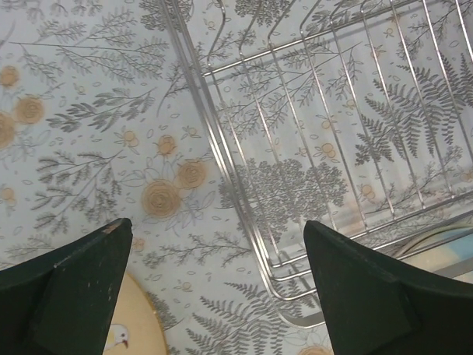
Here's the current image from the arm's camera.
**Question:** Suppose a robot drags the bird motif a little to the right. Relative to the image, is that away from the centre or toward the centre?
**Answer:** toward the centre

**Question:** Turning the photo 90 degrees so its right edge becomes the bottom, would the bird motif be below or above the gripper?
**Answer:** above

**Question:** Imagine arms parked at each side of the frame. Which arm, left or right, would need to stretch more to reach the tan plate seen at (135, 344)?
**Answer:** right

